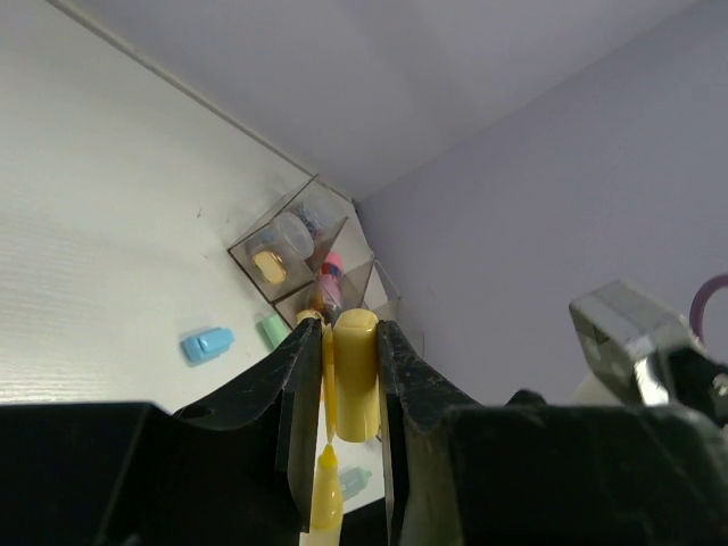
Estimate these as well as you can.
Q1. Identify the one closer to the camera: the point at <330, 256> or the point at <41, 276>.
A1. Going with the point at <41, 276>.

Q2. Tell me the distance from the viewpoint to the point at <79, 267>. [m]
A2. Around 0.315 m.

Q3. What's the camera depth reading for the point at <636, 342>? [m]
A3. About 0.144 m.

Q4. From where this photo was taken, how far away is the point at <41, 267>? [m]
A4. Maybe 0.292 m.

Q5. What distance separates the point at <116, 364> from the camera? [m]
A5. Estimated at 0.307 m.

Q6. At what distance from the camera does the point at <482, 117> appear? [m]
A6. Roughly 0.847 m from the viewpoint.

Q7. Please compute the straight-line distance between the point at <636, 342> and the point at <41, 267>. [m]
A7. Just about 0.339 m.

